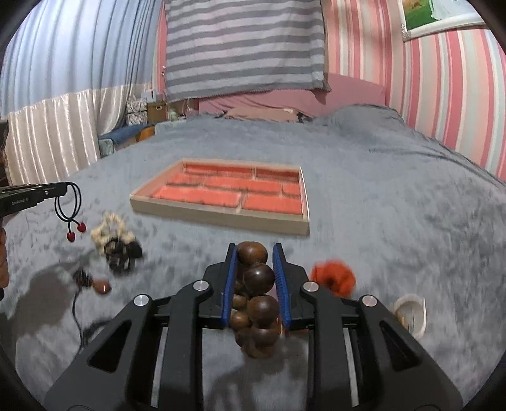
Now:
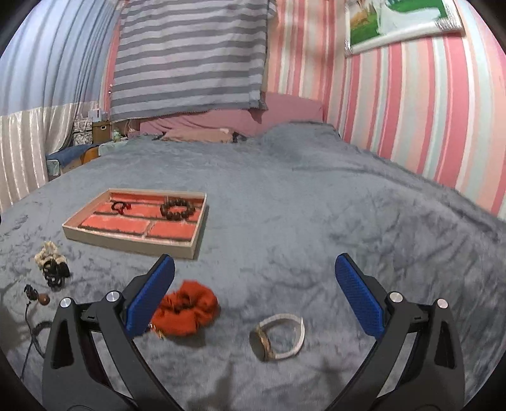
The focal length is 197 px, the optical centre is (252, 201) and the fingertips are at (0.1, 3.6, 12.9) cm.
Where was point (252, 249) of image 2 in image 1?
[362, 227]
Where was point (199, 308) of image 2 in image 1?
[340, 292]
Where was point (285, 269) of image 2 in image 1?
[397, 248]
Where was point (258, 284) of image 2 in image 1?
[378, 264]
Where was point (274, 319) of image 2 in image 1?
[404, 301]
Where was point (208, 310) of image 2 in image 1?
[346, 293]
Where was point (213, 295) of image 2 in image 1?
[353, 276]
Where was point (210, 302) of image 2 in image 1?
[352, 284]
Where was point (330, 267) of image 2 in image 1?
[433, 250]
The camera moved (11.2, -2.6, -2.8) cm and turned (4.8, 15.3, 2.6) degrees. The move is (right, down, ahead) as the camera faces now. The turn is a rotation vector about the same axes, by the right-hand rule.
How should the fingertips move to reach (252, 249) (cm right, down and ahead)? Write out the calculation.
In image 1: (362, 227)
Lens distortion: too large to triangulate
Depth by eye ≈ 37.7 cm
Right of the camera ≈ 0.0 cm
Down from the camera ≈ 9.4 cm
From the fingertips = (right, down, depth) - fingertips = (0.0, 9.4, 37.7) - (0.1, 3.6, 12.9) = (-0.1, 5.8, 24.8) cm
If I closed now, would that point be between the fingertips? no
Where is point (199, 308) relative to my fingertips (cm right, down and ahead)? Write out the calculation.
In image 1: (340, 292)
Lens distortion: too large to triangulate
Depth by eye ≈ 21.3 cm
Right of the camera ≈ -6.7 cm
Down from the camera ≈ 13.5 cm
From the fingertips = (right, down, depth) - fingertips = (-6.7, 13.5, 21.3) - (0.1, 3.6, 12.9) = (-6.8, 9.9, 8.4) cm
If I closed now, would that point be between the fingertips? no
